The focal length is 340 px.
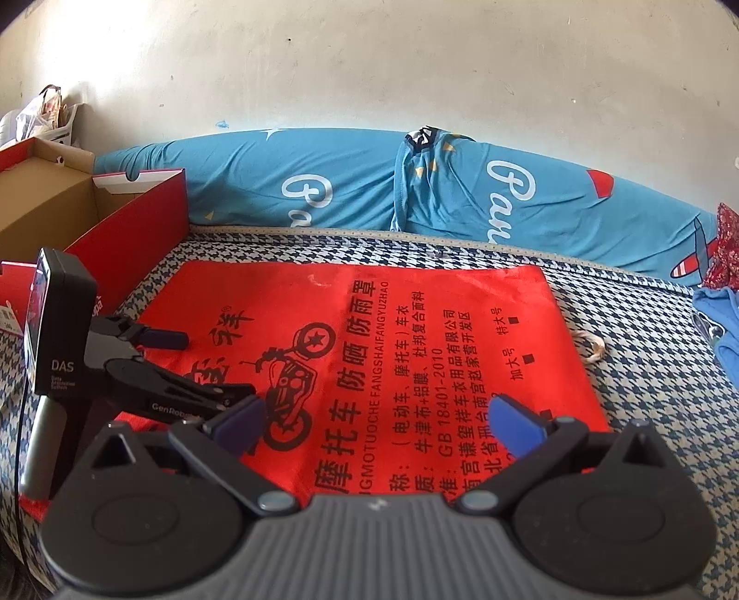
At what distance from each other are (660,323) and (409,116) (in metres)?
0.517

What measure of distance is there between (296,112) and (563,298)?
0.527 m

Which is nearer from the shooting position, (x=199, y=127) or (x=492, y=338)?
(x=492, y=338)

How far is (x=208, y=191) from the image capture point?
0.503 m

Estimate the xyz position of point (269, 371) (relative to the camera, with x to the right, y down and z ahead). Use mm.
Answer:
(-95, 47, 288)

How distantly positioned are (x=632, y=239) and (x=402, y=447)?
0.544 meters

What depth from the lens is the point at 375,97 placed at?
496 millimetres

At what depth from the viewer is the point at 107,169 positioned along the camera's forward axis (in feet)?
1.600

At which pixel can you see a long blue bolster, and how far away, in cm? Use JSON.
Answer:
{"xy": [416, 194], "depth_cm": 48.4}

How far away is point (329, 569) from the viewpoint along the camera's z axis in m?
0.039

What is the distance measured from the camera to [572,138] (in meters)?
0.486

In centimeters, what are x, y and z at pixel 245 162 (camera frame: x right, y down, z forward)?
(-21.5, -25.4, 49.0)

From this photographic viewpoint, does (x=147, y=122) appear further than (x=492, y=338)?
Yes

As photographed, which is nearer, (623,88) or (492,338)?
(492,338)

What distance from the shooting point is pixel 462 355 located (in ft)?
1.037

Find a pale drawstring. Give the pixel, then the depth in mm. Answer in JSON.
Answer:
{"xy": [596, 350], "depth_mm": 318}

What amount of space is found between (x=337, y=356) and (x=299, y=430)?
8.5cm

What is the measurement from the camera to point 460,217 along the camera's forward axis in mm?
491

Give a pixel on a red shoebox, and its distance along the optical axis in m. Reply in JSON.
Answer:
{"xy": [116, 222], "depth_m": 0.312}

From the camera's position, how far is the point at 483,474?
0.692 ft
